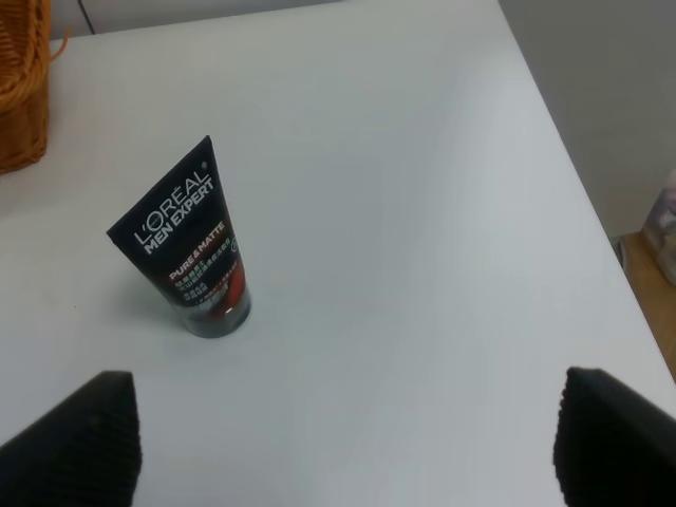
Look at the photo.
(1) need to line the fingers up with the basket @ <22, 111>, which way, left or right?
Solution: Left.
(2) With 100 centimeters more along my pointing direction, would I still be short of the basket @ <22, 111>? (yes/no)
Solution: No.
